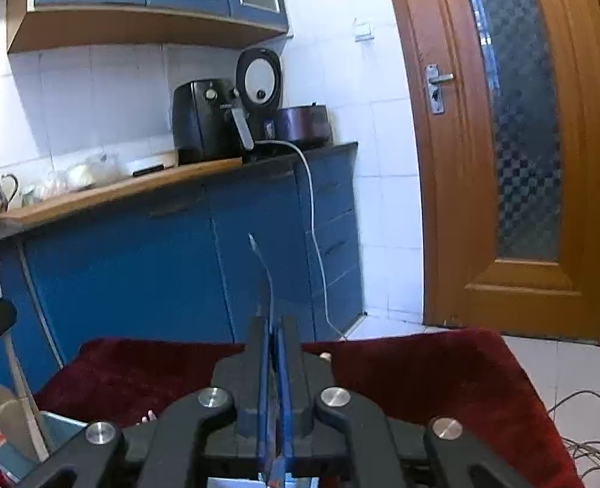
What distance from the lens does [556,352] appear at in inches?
43.20

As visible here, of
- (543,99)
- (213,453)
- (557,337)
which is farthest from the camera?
(557,337)

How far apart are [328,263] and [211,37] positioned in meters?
1.023

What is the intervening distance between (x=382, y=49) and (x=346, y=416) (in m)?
1.432

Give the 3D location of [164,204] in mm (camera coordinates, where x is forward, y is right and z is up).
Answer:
(770, -300, 88)

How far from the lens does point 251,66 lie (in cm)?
135.0

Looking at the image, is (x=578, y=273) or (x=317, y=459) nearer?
(x=317, y=459)

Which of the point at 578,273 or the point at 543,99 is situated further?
the point at 578,273

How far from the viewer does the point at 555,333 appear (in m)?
1.144

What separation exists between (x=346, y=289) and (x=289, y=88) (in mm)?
906

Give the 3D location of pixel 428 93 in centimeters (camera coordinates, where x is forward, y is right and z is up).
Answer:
(118.1, 47.2, 53.5)

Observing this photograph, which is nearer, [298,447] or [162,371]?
[298,447]

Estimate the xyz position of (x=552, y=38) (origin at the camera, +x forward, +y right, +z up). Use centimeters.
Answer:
(86.0, 87.0, 67.2)

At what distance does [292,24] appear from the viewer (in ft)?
4.565

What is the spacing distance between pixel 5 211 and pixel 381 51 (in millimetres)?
1394

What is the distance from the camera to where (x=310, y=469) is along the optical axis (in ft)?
0.224

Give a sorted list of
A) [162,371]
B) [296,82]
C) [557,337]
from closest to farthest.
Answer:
[162,371]
[557,337]
[296,82]

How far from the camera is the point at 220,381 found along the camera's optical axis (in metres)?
0.089

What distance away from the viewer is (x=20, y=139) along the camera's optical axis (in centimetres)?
84.5

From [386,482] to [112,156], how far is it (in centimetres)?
117.3

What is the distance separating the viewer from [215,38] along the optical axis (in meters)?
1.299

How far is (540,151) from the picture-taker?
1029mm

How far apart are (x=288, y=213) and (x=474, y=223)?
27.27 inches
